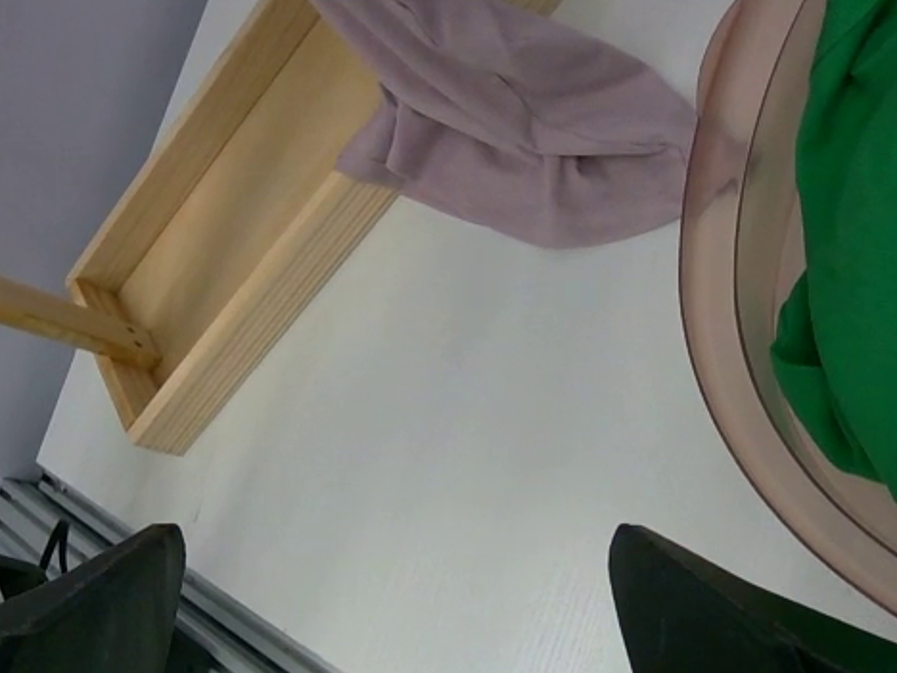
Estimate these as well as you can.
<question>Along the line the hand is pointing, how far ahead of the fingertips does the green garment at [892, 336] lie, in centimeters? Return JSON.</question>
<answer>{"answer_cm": 13.8}</answer>
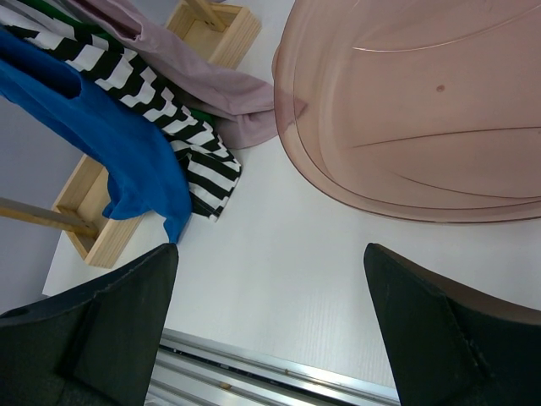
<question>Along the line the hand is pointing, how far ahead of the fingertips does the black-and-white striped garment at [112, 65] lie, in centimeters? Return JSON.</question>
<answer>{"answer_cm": 31.8}</answer>
